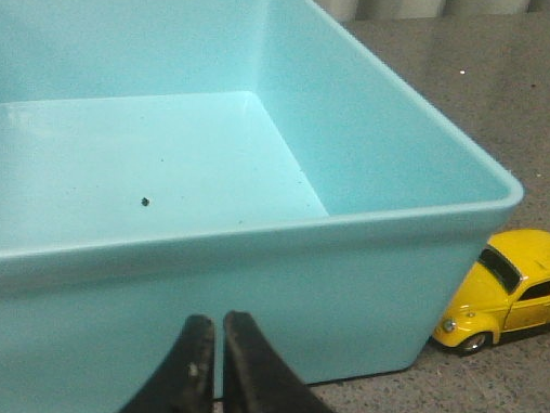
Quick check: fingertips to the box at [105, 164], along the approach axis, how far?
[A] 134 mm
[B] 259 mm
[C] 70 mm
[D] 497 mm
[B]
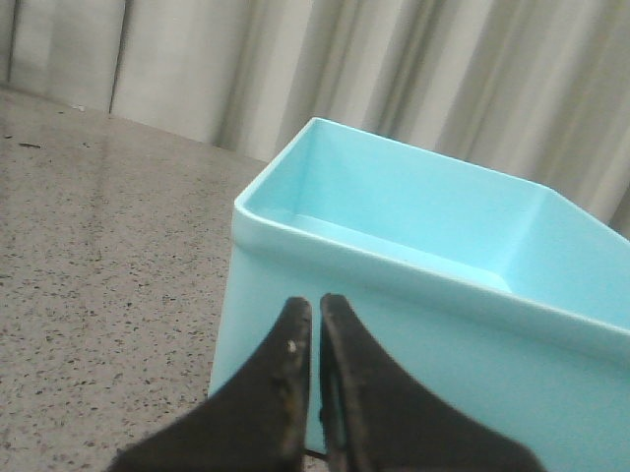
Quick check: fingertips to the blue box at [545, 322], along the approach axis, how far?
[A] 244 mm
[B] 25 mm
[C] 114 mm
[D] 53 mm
[D]
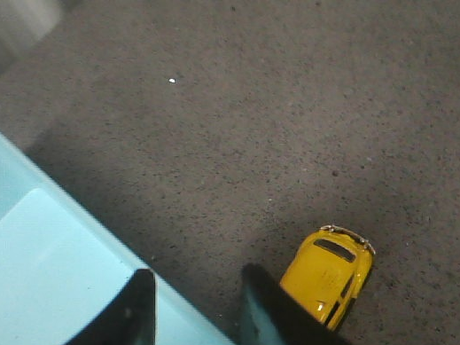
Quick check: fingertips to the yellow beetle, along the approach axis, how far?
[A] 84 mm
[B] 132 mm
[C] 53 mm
[B]
